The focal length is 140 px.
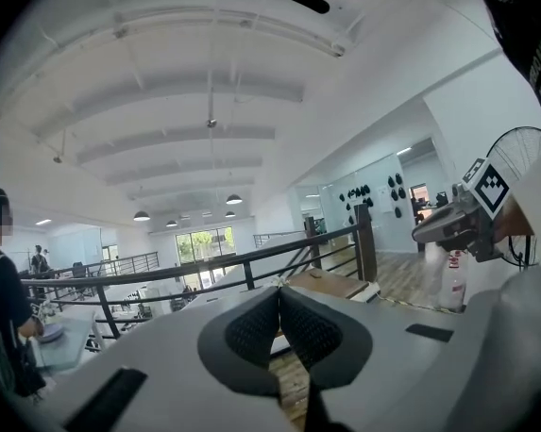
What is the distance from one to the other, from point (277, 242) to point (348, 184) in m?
2.867

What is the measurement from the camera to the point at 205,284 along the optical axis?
7.282 m

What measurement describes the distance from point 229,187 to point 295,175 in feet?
12.647

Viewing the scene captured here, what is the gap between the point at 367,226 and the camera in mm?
1719

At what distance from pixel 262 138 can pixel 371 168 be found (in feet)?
9.769

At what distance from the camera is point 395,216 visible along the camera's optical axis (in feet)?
8.934

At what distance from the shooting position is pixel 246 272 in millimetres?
1171

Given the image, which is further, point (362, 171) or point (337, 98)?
point (362, 171)

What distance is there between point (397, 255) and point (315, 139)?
10.295 feet

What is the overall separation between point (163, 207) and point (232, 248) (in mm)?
3640

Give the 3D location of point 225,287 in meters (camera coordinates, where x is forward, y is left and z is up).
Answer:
(1.111, 0.388, -0.605)

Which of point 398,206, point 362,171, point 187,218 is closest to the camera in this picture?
point 398,206

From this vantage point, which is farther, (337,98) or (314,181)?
(314,181)

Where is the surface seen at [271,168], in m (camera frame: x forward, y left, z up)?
(4.377, -0.025, 1.509)

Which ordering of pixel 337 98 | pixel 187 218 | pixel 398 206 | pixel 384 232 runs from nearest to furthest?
1. pixel 337 98
2. pixel 398 206
3. pixel 384 232
4. pixel 187 218

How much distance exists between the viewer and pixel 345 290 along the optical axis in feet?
2.435

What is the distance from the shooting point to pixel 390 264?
2244 millimetres

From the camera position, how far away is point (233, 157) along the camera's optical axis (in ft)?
15.151

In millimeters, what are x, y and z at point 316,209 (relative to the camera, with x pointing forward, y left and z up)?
(4787, -1602, 216)

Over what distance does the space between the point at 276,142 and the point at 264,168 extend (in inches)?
47.44

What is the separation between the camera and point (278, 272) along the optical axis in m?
1.274

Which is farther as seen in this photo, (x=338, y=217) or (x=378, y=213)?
(x=338, y=217)

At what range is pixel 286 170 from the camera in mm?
3560
